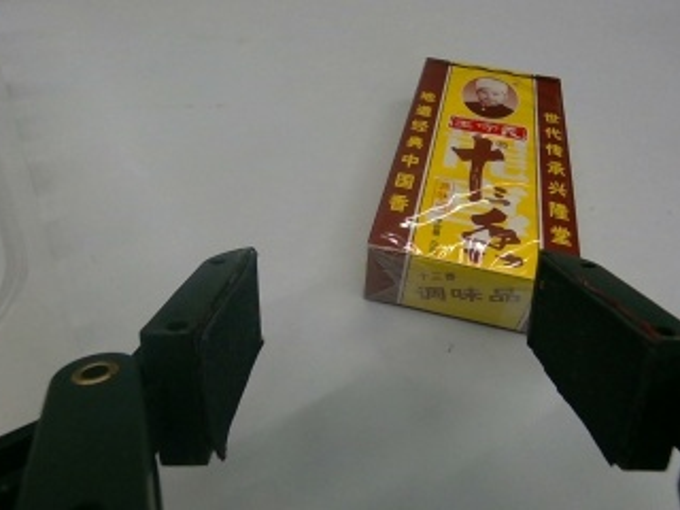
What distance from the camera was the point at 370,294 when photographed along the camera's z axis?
14.0 cm

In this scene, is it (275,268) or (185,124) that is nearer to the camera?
(275,268)

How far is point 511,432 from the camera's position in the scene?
117mm

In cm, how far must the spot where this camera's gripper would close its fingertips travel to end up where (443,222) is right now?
3.1

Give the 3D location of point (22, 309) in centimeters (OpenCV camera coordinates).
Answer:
(-9.5, 1.6, 13.9)

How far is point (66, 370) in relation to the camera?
0.07 m

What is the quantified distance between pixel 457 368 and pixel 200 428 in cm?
8.0

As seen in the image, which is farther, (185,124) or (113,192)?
(185,124)

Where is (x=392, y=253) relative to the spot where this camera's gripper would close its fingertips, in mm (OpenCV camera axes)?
(2, -8, 13)

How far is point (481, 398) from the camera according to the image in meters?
0.12

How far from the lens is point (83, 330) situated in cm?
13.4

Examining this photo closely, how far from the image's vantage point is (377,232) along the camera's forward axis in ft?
0.43

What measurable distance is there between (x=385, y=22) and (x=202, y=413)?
27.7 cm

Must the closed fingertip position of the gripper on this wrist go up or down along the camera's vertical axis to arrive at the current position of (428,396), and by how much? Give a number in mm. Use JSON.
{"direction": "down", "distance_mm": 30}

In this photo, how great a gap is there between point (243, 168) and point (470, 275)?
0.339ft

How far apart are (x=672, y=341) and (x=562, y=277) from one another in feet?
0.08

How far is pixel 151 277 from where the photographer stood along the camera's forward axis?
5.82 inches

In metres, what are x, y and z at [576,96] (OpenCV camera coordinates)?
(0.120, -0.080, 0.230)

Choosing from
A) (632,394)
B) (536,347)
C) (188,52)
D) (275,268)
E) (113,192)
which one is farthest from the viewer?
(188,52)

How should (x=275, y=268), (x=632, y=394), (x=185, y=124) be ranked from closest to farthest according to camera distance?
(x=632, y=394) → (x=275, y=268) → (x=185, y=124)

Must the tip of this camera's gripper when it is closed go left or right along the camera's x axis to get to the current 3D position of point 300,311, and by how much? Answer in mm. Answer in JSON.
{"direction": "left", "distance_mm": 24}

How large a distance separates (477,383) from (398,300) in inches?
1.27

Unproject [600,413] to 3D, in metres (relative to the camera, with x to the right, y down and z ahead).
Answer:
(0.043, 0.026, 0.075)

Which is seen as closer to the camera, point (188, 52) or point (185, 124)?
point (185, 124)

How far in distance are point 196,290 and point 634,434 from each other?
0.07 meters

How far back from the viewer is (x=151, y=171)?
0.18 metres

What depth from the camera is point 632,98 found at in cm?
23.0
